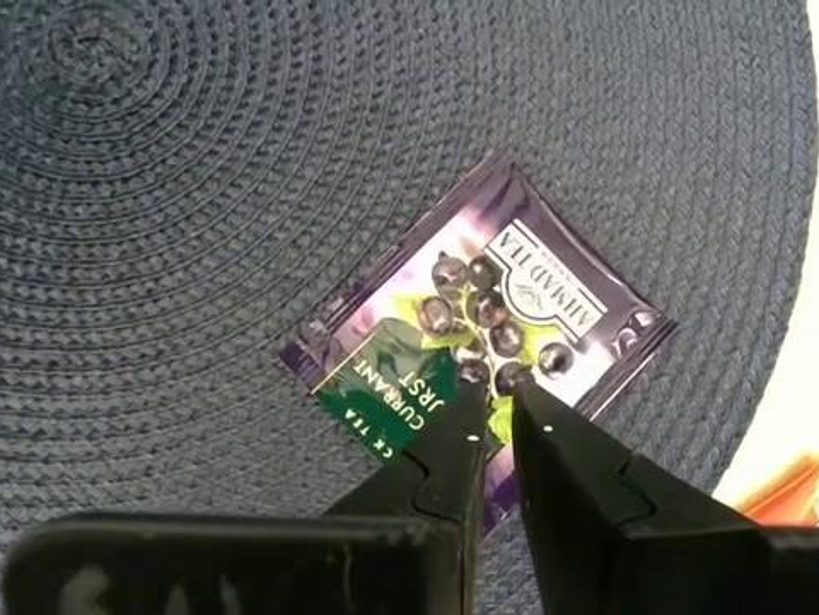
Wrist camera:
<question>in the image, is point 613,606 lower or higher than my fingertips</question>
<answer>lower</answer>
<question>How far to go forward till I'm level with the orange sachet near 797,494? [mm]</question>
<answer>26 mm</answer>
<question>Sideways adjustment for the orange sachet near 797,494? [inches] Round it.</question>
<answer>right: 3 in</answer>
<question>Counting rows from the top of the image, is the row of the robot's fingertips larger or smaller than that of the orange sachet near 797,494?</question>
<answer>smaller</answer>
